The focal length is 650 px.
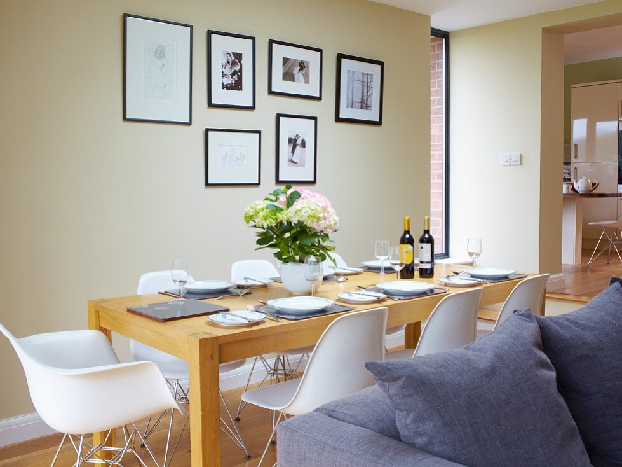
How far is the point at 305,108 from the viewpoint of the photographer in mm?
4494

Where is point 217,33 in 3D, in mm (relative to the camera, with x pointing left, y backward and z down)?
(568, -3968, -1215)

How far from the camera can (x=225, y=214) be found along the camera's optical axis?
4.11 metres

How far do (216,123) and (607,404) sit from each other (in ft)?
9.61

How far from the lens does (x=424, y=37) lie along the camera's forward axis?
5321 mm

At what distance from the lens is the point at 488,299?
304cm

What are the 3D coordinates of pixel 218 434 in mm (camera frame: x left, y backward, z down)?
(303, -2146, 659)

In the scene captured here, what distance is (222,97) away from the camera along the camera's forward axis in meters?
4.02

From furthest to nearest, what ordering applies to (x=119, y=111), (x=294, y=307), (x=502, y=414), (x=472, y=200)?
(x=472, y=200) → (x=119, y=111) → (x=294, y=307) → (x=502, y=414)

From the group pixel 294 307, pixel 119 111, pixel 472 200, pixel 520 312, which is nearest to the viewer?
pixel 520 312

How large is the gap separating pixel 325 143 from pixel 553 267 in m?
2.61

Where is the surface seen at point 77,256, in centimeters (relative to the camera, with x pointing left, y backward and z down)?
(125, -350, 12)

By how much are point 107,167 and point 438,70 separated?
373 centimetres

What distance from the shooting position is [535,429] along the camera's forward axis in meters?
1.33

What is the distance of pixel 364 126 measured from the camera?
488cm

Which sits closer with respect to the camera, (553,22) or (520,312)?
(520,312)

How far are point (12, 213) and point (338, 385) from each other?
1969 mm

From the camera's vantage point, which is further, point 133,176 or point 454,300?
point 133,176

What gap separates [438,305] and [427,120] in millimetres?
3135

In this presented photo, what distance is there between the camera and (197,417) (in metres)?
2.09

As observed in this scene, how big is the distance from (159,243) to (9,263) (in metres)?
0.83

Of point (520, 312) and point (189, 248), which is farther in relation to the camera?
point (189, 248)

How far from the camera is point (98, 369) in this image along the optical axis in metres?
2.03
